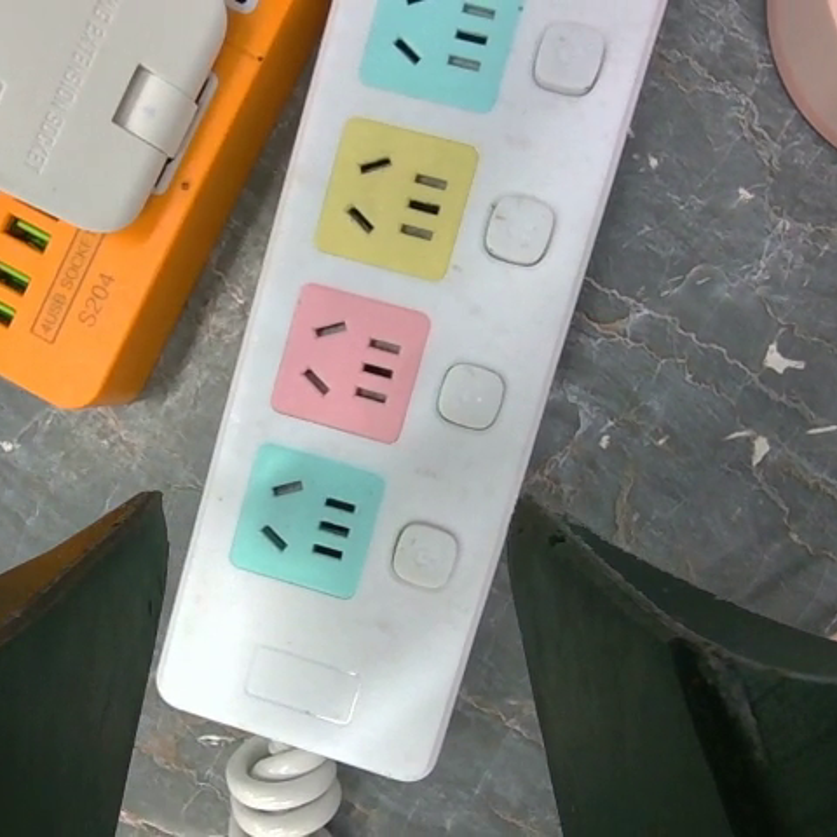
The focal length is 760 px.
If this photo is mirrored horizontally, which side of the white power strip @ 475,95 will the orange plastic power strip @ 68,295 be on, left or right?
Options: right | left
right
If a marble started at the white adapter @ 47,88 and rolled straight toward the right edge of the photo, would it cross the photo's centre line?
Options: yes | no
yes
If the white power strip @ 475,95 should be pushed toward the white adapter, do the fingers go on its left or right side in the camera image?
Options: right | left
right
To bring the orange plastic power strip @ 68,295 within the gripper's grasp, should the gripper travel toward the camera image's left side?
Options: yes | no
yes
